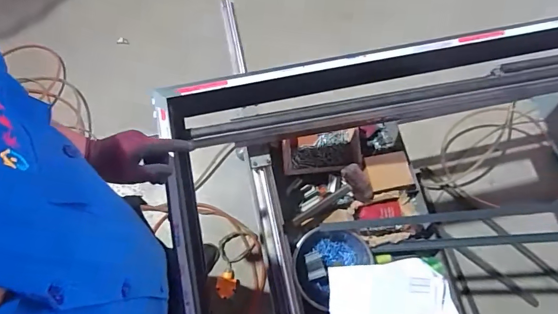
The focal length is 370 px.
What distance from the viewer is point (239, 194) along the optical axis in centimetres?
169.6

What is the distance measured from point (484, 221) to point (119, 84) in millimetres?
2052

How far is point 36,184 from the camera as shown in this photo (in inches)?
11.21

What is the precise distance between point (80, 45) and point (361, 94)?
1.90 m

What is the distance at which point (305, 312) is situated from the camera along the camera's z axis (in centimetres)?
96.8

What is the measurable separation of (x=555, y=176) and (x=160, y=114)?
179.1 cm

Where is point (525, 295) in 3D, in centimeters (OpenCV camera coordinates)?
(103.3, 58.0, 160.5)

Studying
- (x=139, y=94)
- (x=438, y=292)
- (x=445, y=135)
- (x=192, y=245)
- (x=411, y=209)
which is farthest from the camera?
(x=139, y=94)

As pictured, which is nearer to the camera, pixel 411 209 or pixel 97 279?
pixel 97 279

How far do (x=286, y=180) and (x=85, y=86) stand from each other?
158.9 centimetres

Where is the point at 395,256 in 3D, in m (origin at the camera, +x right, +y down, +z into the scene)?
(0.332, 0.285, 1.074)

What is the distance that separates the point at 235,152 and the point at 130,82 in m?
0.93

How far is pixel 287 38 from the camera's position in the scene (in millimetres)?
2350

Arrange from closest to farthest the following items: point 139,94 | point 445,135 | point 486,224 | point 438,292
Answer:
point 438,292, point 486,224, point 445,135, point 139,94

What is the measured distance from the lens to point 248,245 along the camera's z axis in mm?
1642

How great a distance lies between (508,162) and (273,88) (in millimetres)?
1545

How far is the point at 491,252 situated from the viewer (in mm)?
1683

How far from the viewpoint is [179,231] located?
68.3cm

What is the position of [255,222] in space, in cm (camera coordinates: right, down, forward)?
(-10.7, 29.5, 165.9)

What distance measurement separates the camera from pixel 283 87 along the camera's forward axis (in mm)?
805

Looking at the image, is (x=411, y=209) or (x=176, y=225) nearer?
(x=176, y=225)

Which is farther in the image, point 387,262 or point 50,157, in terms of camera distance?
point 387,262

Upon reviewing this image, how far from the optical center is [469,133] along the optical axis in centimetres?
185.4
